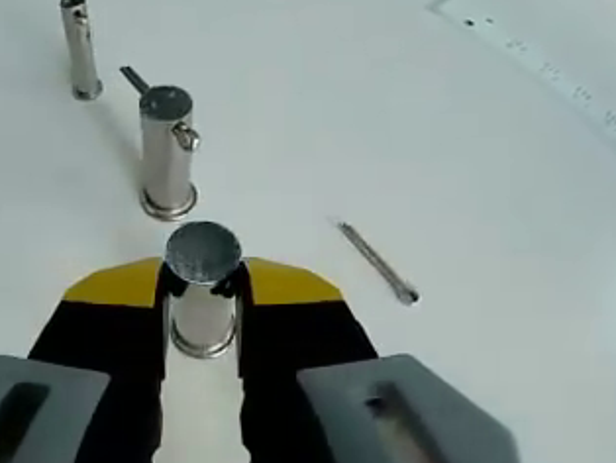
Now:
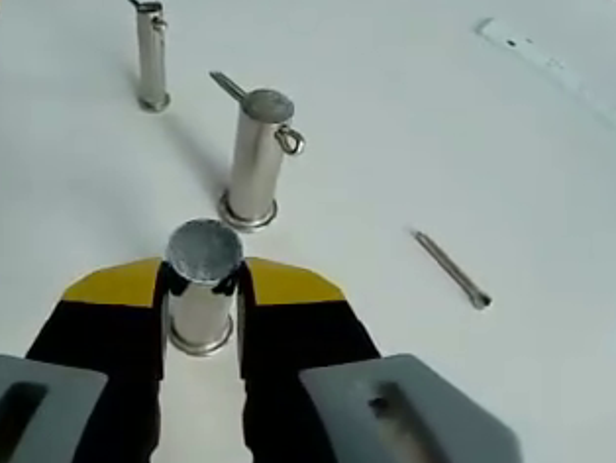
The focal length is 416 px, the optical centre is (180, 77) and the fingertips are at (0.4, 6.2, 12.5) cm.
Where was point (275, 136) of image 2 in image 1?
[174, 132]
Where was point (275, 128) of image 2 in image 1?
[173, 125]
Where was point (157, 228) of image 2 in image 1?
[96, 219]
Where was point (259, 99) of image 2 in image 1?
[158, 96]
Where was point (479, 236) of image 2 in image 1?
[411, 228]
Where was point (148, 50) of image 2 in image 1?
[74, 41]
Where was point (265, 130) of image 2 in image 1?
[167, 126]
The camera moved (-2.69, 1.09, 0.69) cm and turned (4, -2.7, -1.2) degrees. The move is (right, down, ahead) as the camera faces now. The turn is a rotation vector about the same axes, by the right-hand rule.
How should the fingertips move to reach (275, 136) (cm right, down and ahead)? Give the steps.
Match in image 1: (174, 132)
Lens distortion: small
Corrected for the turn = (174, 132) rotated by (-4, 2.7, 1.2) degrees = (192, 162)
Shift in x = 192 − 275 = -83 px
Pixels from centre = 192 − 180 = 12 px
Depth = (focal length × move right − pixels from centre × move ahead) / shift = (416 × (-2.69) − 12 × 0.69) / (-83) = (-1119.04 − 8.28) / (-83) = -1127.32 / (-83) = 13.6 cm
Right of the camera = (x − centre x) × depth / focal length = (275 − 180) × 13.6 / 416 = 3.1 cm
Down from the camera = (y − centre y) × depth / focal length = (136 − 77) × 13.6 / 416 = 1.9 cm
Offset = (right, down, depth) − fingertips = (3.1, 1.9, 13.6) − (0.4, 6.2, 12.5) = (2.7, -4.3, 1.1) cm
Between the fingers? no
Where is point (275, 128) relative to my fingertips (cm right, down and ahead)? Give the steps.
Match in image 1: (173, 125)
Lens distortion: small
Corrected for the turn = (173, 125) rotated by (-4, 2.7, 1.2) degrees = (191, 155)
Shift in x = 191 − 275 = -84 px
Pixels from centre = 191 − 180 = 11 px
Depth = (focal length × move right − pixels from centre × move ahead) / shift = (416 × (-2.69) − 11 × 0.69) / (-84) = (-1119.04 − 7.59) / (-84) = -1126.63 / (-84) = 13.4 cm
Right of the camera = (x − centre x) × depth / focal length = (275 − 180) × 13.4 / 416 = 3.1 cm
Down from the camera = (y − centre y) × depth / focal length = (128 − 77) × 13.4 / 416 = 1.6 cm
Offset = (right, down, depth) − fingertips = (3.1, 1.6, 13.4) − (0.4, 6.2, 12.5) = (2.7, -4.6, 0.9) cm
Between the fingers? no
